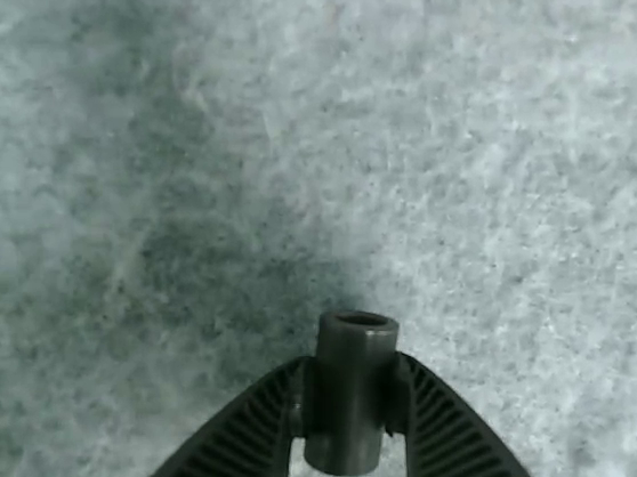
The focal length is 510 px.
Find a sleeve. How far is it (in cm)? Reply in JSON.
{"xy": [348, 399], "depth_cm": 11.6}
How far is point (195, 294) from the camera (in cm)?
14.4
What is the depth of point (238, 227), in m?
0.145
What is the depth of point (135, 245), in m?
0.145
